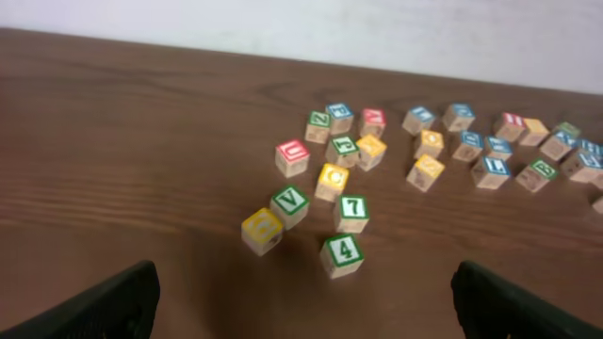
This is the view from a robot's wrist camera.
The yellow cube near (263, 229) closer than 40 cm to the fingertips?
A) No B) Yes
B
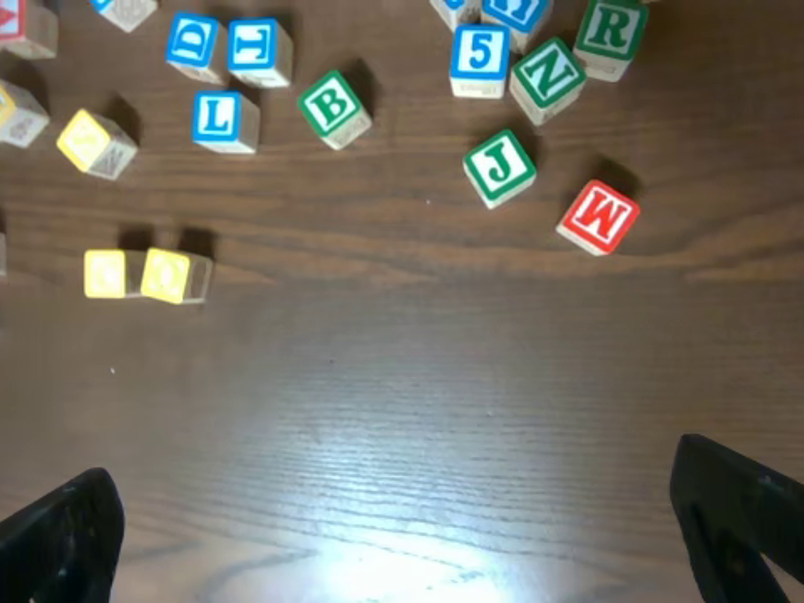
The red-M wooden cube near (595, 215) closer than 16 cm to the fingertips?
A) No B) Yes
A
